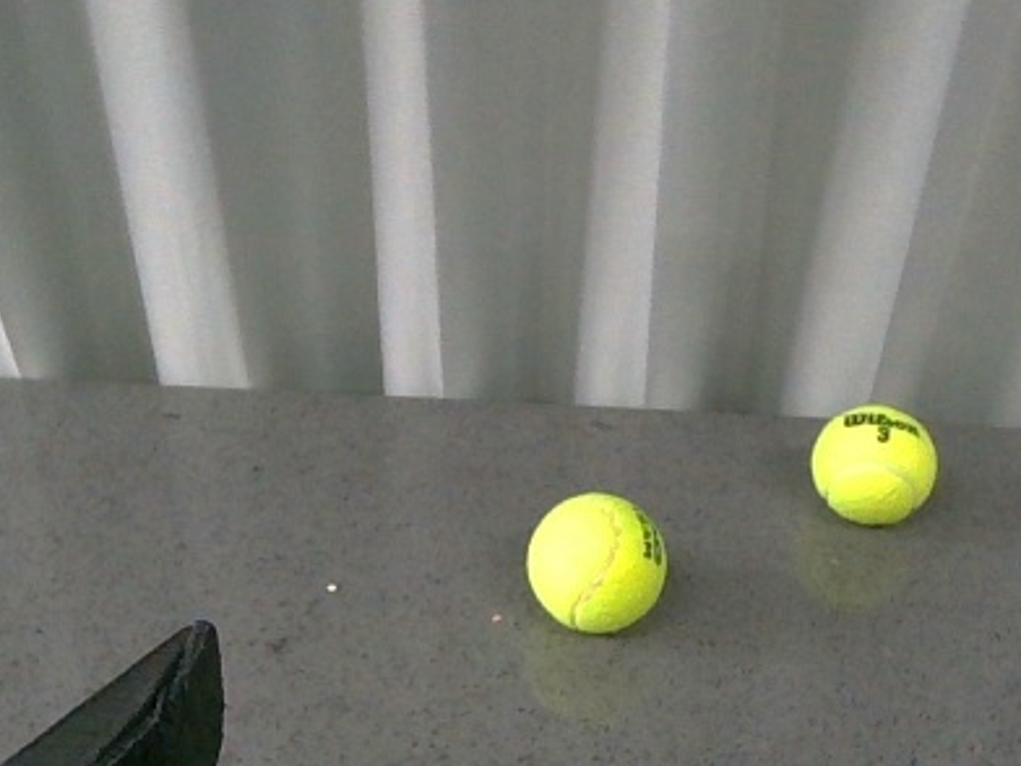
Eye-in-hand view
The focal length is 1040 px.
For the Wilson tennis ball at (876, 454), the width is 7cm.
